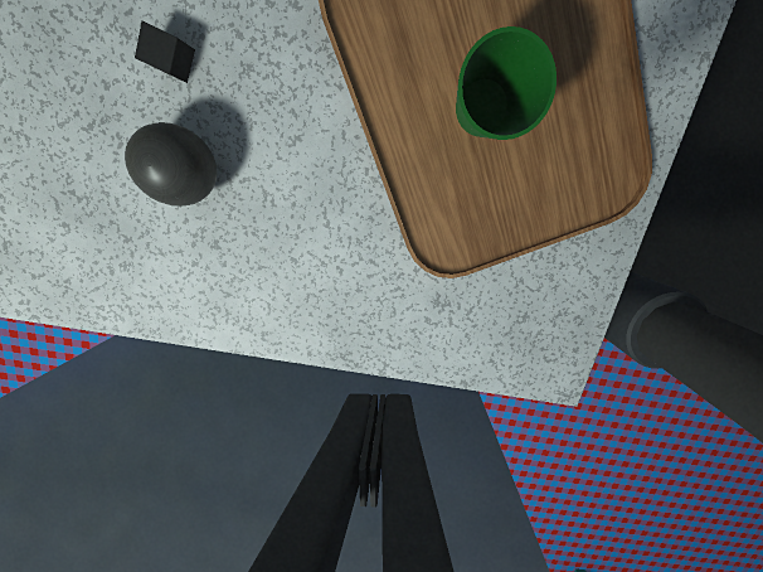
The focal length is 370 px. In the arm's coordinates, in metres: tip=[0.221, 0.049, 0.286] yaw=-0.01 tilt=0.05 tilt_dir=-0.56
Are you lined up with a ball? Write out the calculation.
Ball: pixel (170, 164)
Where the gripper would land: (390, 255)
Error right in the image ≈ -0.171 m
Error up in the image ≈ 0.083 m
Image right, in the arm's axes = (cos(yaw), sin(yaw)) = (cos(-0.01), sin(-0.01)) = (1.000, -0.010)
Image up, in the arm's axes = (-sin(yaw), cos(yaw)) = (0.010, 1.000)
Move = error right * image right + error up * image up = -0.171 * (1.000, -0.010) + 0.083 * (0.010, 1.000) = (-0.170, 0.085) m
New position = tip + move = (0.221, 0.049) + (-0.170, 0.085) = (0.051, 0.134) m
Distance to move = sqrt((-0.170)^2 + 0.085^2) = 0.190 m
Lined up (within 0.02 m)? 0.190 >= 0.02, so no
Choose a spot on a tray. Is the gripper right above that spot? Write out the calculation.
Tray: pixel (458, 173)
Where the gripper would land: (390, 255)
Error right in the image ≈ 0.066 m
Error up in the image ≈ 0.080 m
Image right, in the arm's axes = (cos(yaw), sin(yaw)) = (cos(-0.01), sin(-0.01)) = (1.000, -0.010)
Image up, in the arm's axes = (-sin(yaw), cos(yaw)) = (0.010, 1.000)
Move = error right * image right + error up * image up = 0.066 * (1.000, -0.010) + 0.080 * (0.010, 1.000) = (0.067, 0.079) m
New position = tip + move = (0.221, 0.049) + (0.067, 0.079) = (0.288, 0.128) m
Distance to move = sqrt(0.067^2 + 0.079^2) = 0.104 m
Lined up (within 0.02 m)? 0.104 >= 0.02, so no
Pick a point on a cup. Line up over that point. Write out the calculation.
Cup: pixel (505, 85)
Where the gripper would land: (390, 255)
Error right in the image ≈ 0.101 m
Error up in the image ≈ 0.152 m
Image right, in the arm's axes = (cos(yaw), sin(yaw)) = (cos(-0.01), sin(-0.01)) = (1.000, -0.010)
Image up, in the arm's axes = (-sin(yaw), cos(yaw)) = (0.010, 1.000)
Move = error right * image right + error up * image up = 0.101 * (1.000, -0.010) + 0.152 * (0.010, 1.000) = (0.103, 0.151) m
New position = tip + move = (0.221, 0.049) + (0.103, 0.151) = (0.324, 0.200) m
Distance to move = sqrt(0.103^2 + 0.151^2) = 0.183 m
Lined up to begin with (within 0.02 m)? 0.183 >= 0.02, so no
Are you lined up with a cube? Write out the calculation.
Cube: pixel (164, 52)
Where the gripper would land: (390, 255)
Error right in the image ≈ -0.179 m
Error up in the image ≈ 0.168 m
Image right, in the arm's axes = (cos(yaw), sin(yaw)) = (cos(-0.01), sin(-0.01)) = (1.000, -0.010)
Image up, in the arm's axes = (-sin(yaw), cos(yaw)) = (0.010, 1.000)
Move = error right * image right + error up * image up = -0.179 * (1.000, -0.010) + 0.168 * (0.010, 1.000) = (-0.177, 0.170) m
New position = tip + move = (0.221, 0.049) + (-0.177, 0.170) = (0.044, 0.219) m
Distance to move = sqrt((-0.177)^2 + 0.170^2) = 0.245 m
Lined up (within 0.02 m)? 0.245 >= 0.02, so no
